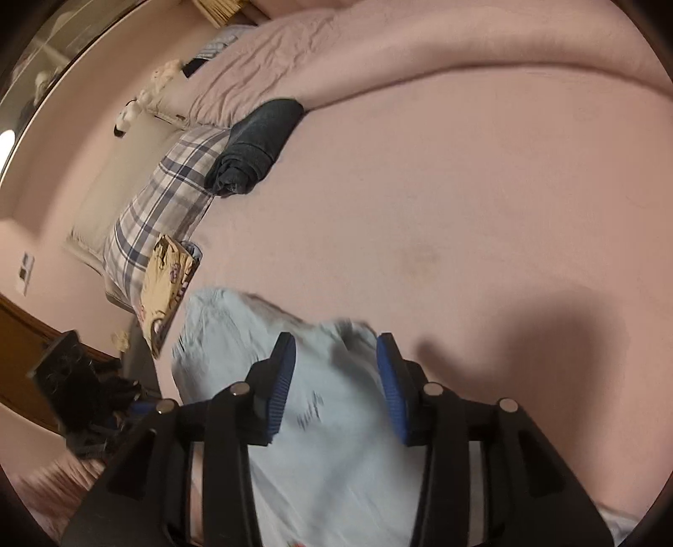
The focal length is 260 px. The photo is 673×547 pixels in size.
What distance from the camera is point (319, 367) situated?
172mm

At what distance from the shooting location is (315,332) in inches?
7.49

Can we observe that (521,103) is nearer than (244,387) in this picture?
No

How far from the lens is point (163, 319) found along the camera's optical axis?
0.459 meters

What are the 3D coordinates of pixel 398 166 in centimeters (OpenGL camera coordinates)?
(6.2, 10.8, -23.2)

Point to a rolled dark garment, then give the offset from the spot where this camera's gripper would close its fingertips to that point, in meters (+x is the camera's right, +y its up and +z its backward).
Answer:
(253, 152), offset (-0.159, 0.276, -0.309)

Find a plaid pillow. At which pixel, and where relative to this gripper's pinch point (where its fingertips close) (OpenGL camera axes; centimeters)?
(168, 202), offset (-48.2, 25.2, -48.6)

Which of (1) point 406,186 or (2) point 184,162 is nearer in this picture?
(1) point 406,186

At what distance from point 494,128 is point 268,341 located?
0.280 m

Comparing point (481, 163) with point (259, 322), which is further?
point (259, 322)

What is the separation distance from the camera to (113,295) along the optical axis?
751 millimetres

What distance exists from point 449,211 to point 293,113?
469 mm

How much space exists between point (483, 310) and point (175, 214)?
75.7 centimetres

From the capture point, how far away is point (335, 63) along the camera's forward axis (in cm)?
35.5

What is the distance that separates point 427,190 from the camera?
0.635 ft

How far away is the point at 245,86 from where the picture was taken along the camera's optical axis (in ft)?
2.145

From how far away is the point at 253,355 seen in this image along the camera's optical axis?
0.217 metres

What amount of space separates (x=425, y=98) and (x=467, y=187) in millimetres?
182

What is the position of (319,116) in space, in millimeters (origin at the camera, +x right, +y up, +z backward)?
(-30, 312, -435)
